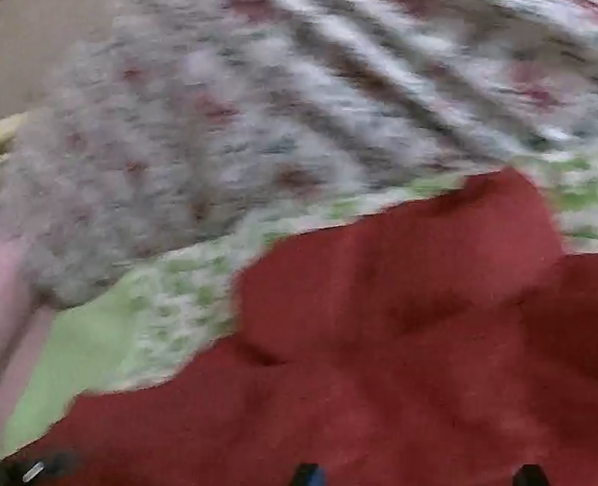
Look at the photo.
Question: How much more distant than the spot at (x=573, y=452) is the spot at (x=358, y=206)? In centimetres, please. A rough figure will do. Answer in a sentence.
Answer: Depth difference is 28 cm.

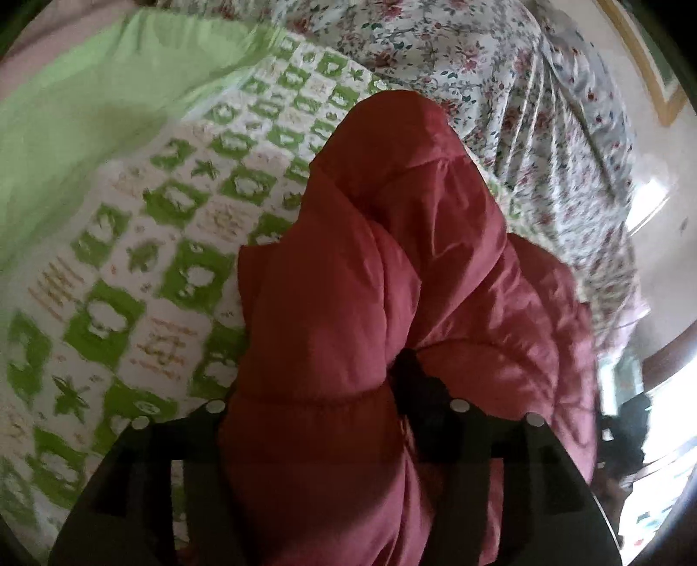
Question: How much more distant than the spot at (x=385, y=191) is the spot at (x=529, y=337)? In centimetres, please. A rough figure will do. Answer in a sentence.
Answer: Depth difference is 2 cm.

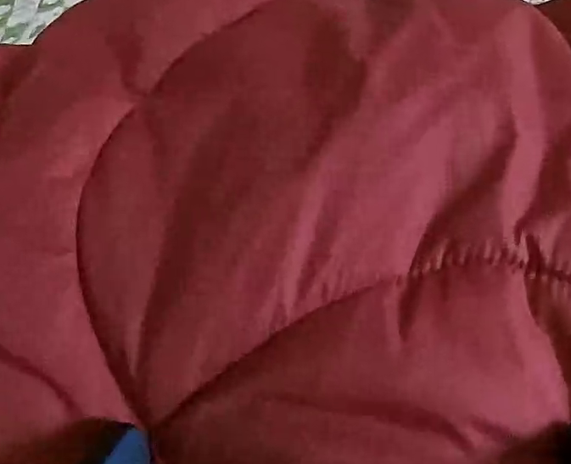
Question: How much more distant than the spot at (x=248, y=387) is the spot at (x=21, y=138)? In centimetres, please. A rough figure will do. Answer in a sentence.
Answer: Depth difference is 4 cm.

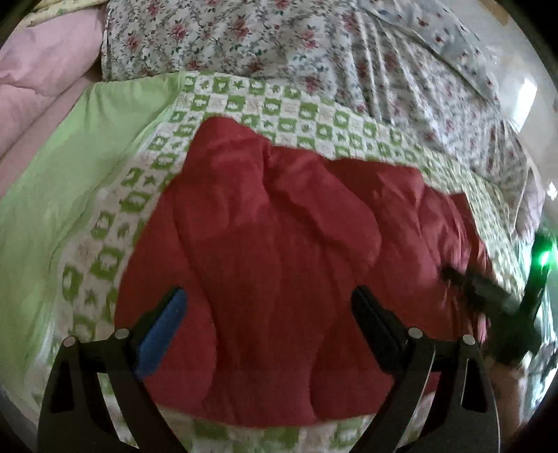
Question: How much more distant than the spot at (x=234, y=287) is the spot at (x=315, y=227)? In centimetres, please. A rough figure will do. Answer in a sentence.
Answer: Depth difference is 3 cm.

